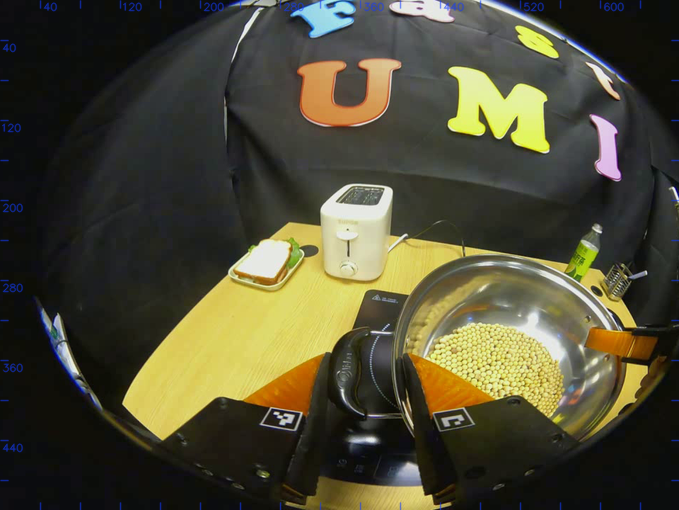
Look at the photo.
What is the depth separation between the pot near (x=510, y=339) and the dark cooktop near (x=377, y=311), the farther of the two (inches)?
5.4
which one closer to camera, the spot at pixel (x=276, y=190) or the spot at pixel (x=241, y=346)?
spot at pixel (x=241, y=346)
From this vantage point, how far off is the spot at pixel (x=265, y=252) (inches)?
18.4
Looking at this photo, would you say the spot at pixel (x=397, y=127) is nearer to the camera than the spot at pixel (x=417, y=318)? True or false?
False
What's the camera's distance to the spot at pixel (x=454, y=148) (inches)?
20.5
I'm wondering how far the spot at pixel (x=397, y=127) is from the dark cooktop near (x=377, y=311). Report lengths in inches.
22.4
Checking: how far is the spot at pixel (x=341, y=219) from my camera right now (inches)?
15.0
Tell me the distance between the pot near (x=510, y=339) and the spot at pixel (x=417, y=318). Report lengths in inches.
5.3
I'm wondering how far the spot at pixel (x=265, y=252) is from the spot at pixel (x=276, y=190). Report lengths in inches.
14.3
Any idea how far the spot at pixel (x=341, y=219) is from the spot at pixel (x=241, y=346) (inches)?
11.4
